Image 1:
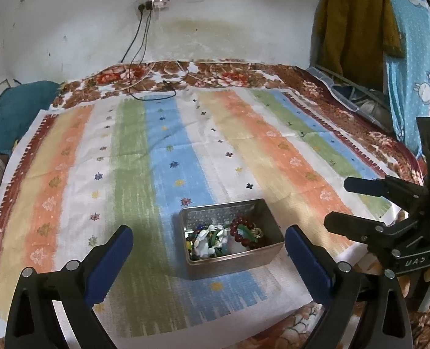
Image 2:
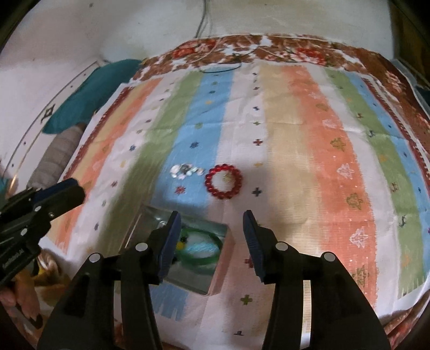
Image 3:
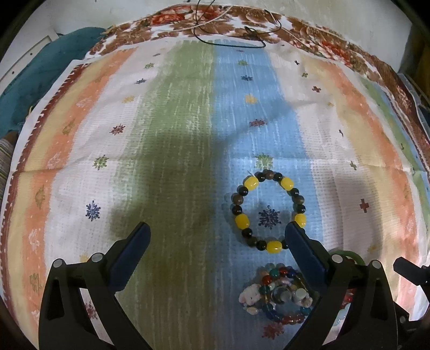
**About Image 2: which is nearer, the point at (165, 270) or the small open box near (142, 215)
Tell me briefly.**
The point at (165, 270), I think.

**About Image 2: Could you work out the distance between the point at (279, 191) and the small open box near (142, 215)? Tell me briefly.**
roughly 224 mm

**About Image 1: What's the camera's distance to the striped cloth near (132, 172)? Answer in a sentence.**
The camera is 404 mm from the striped cloth near (132, 172).

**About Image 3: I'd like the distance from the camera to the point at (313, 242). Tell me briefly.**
Close to 79 mm.

